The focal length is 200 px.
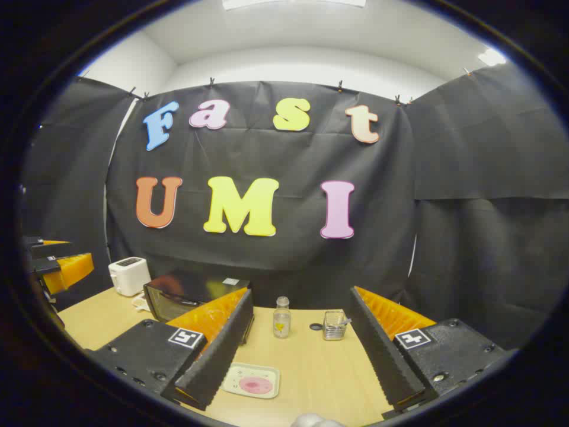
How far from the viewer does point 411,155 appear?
0.798m

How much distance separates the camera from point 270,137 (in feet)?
2.802

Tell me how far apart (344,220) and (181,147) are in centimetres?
94.7

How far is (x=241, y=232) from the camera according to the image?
830 mm

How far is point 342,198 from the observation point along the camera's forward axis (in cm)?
80.1

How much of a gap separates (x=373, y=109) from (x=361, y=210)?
69.0 centimetres

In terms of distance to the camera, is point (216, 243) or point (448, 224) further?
point (216, 243)

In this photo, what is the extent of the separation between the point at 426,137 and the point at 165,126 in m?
1.439

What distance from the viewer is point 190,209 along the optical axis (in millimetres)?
852

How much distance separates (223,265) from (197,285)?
0.290 m

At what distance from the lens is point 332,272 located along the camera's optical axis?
0.789 m

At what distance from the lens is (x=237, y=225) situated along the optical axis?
2.735 ft

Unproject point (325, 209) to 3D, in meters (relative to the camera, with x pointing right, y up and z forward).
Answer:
(0.177, 0.019, 0.812)

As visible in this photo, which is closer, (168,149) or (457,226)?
(457,226)

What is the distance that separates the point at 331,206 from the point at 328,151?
0.970ft

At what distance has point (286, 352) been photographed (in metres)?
0.432

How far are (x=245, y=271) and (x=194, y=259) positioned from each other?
0.893 ft

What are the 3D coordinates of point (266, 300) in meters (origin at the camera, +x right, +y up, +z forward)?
(-0.091, -0.463, 0.798)

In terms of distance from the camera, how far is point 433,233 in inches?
24.64

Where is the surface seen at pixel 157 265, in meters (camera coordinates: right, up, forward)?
(-0.666, -0.297, 0.787)

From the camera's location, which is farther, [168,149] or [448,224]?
[168,149]
